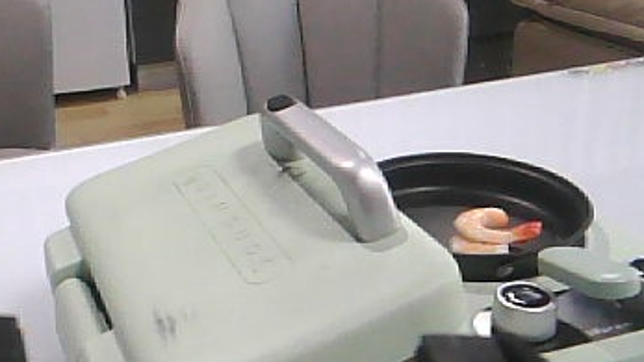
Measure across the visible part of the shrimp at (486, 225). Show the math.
Physical size: about 5.7 cm
Endpoints: (453, 225), (540, 225)
Size in the image = 540 - 453 = 87 px
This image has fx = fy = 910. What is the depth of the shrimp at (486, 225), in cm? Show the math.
Distance from the camera = focal length * physical size / size in the image = 910 * 5.7 / 87 = 59.6 cm
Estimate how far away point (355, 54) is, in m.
1.508
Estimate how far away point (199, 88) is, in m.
1.374
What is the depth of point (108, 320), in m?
0.497
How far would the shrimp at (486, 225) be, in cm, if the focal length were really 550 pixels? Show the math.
Distance from the camera = focal length * physical size / size in the image = 550 * 5.7 / 87 = 36.0 cm
